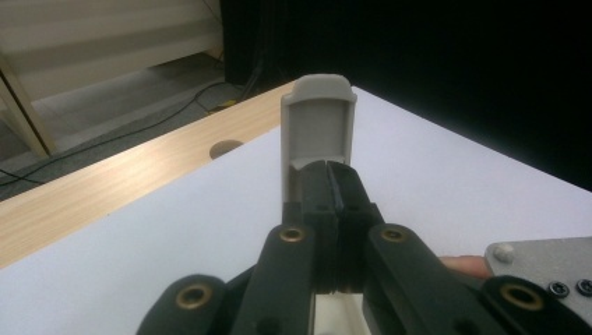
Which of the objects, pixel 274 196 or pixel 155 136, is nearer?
pixel 274 196

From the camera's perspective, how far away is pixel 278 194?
31.4 centimetres

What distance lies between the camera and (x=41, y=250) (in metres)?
0.243

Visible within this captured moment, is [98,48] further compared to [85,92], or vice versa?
[85,92]

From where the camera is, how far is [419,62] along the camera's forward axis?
2.860 ft

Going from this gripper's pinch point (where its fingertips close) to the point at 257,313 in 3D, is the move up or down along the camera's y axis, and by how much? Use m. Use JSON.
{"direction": "down", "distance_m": 0.017}

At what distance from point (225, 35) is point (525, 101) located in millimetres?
1321

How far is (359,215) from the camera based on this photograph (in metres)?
0.079

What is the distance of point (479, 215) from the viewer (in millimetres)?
317

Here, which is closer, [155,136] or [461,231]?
[461,231]

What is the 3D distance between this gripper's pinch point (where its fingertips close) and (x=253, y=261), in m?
0.165

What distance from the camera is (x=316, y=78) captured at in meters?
0.126

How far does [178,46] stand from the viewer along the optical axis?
1491 millimetres

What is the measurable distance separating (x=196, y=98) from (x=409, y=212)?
5.339 feet

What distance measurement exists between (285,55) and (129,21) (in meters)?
0.668

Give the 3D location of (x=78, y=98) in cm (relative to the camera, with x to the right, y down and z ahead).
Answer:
(-115.6, -36.9, 159.8)

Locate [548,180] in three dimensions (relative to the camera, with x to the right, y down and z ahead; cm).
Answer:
(30.9, 1.6, 36.8)

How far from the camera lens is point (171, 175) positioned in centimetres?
35.0

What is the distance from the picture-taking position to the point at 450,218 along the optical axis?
31.1cm

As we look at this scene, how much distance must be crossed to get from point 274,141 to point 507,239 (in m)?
0.270

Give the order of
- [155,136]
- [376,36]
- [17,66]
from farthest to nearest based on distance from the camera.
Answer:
1. [155,136]
2. [17,66]
3. [376,36]

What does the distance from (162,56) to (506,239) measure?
5.116 ft

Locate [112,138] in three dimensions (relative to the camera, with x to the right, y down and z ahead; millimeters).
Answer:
(-856, -135, 1403)

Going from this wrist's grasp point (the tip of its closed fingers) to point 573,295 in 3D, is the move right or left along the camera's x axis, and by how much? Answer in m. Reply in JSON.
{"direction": "right", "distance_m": 0.056}

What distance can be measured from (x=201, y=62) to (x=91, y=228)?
199.4 centimetres

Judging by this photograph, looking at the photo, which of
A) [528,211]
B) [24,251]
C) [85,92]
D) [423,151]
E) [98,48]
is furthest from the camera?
[85,92]

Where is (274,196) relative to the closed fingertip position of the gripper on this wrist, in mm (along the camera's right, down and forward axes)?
(-32, 22, 198)
